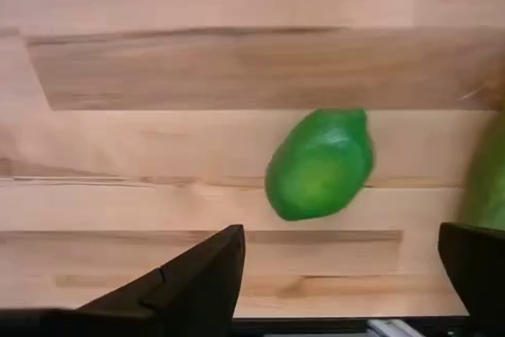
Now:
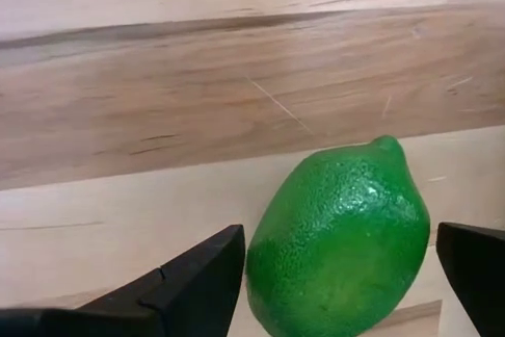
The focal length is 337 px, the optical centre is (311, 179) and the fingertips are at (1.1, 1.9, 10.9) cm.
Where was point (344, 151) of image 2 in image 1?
[331, 111]
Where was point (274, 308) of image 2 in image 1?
[275, 186]
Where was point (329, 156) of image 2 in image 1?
[323, 113]
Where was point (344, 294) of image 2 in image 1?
[313, 187]
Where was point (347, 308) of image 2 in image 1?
[315, 195]
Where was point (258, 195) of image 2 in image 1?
[283, 132]
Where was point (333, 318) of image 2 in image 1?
[306, 200]
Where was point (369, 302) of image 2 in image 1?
[328, 194]
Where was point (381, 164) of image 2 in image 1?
[349, 122]
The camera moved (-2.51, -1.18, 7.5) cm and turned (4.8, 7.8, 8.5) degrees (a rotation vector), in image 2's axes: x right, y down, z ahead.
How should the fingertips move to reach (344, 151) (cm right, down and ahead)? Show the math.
Match in image 1: (331, 111)
Lens distortion: small
Without the rotation = (331, 111) rotated by (-4.8, -7.8, -8.5) degrees = (277, 141)
Parallax in x = 277 - 344 = -67 px
Pixels from centre = 277 - 311 = -34 px
Depth = (focal length * move right - pixels from centre * move ahead) / parallax = (337 * (-2.51) - (-34) * 7.5) / (-67) = (-845.87 - (-255)) / (-67) = -590.87 / (-67) = 8.8 cm
Right of the camera = (x - centre x) * depth / focal length = (344 - 311) * 8.8 / 337 = 0.9 cm
Down from the camera = (y - centre y) * depth / focal length = (151 - 179) * 8.8 / 337 = -0.7 cm
From the fingertips = (right, down, depth) - fingertips = (0.9, -0.7, 8.8) - (1.1, 1.9, 10.9) = (-0.2, -2.6, -2.1) cm
Is that point where the fingertips would close? no
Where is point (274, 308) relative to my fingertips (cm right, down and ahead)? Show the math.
Match in image 1: (275, 186)
Lens distortion: small
Without the rotation = (275, 186) rotated by (-4.8, -7.8, -8.5) degrees = (231, 224)
Parallax in y = 224 - 308 = -84 px
Pixels from centre = 224 - 179 = 45 px
Depth = (focal length * move down - pixels from centre * move ahead) / parallax = (337 * (-1.18) - 45 * 7.5) / (-84) = (-397.66 - 337.5) / (-84) = -735.16 / (-84) = 8.8 cm
Right of the camera = (x - centre x) * depth / focal length = (274 - 311) * 8.8 / 337 = -1.0 cm
Down from the camera = (y - centre y) * depth / focal length = (308 - 179) * 8.8 / 337 = 3.4 cm
From the fingertips = (right, down, depth) - fingertips = (-1.0, 3.4, 8.8) - (1.1, 1.9, 10.9) = (-2.1, 1.5, -2.1) cm
Is that point where the fingertips would close? maybe
